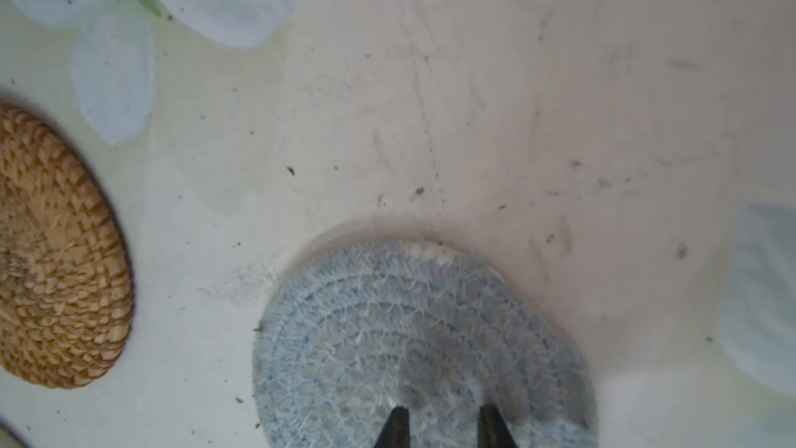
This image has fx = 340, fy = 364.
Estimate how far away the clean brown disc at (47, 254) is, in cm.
13.3
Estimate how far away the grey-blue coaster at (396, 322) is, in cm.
10.7
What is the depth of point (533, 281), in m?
0.094
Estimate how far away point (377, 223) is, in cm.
10.1
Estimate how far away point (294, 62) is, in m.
0.096
